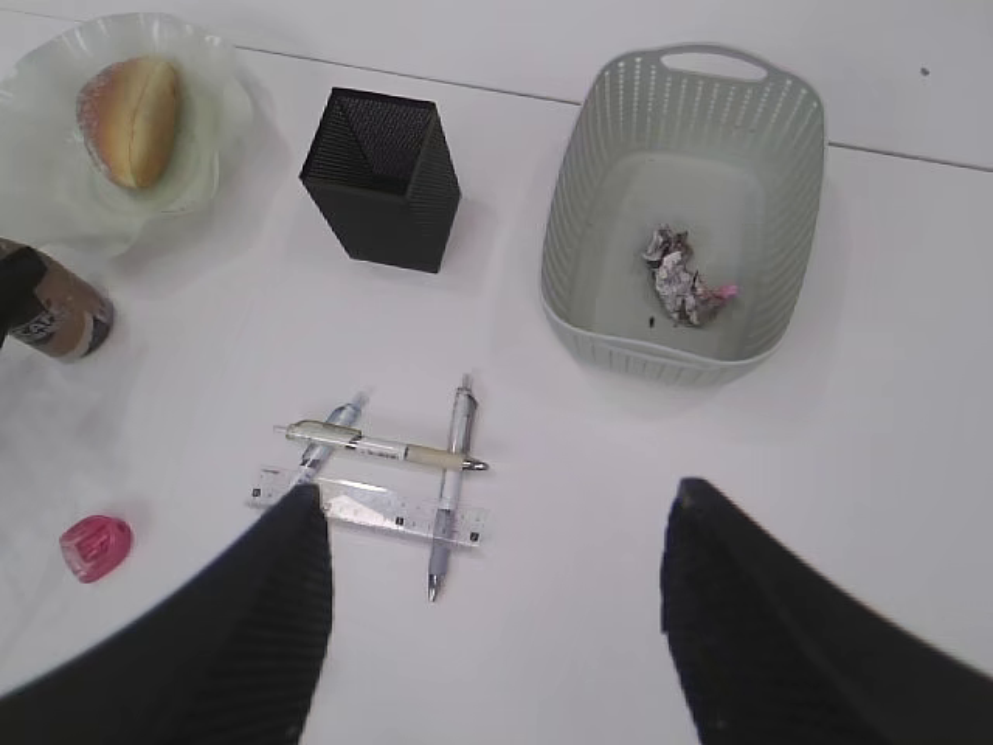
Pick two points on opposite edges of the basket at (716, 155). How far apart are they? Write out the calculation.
Actual size ≈ 16.0 cm
Opposite edges: (557, 183), (812, 241)
Size in pixels = √((812 - 557)² + (241 - 183)²) = 262 px
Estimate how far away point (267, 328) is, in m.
0.568
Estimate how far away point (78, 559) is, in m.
0.496
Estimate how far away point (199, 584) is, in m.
0.087
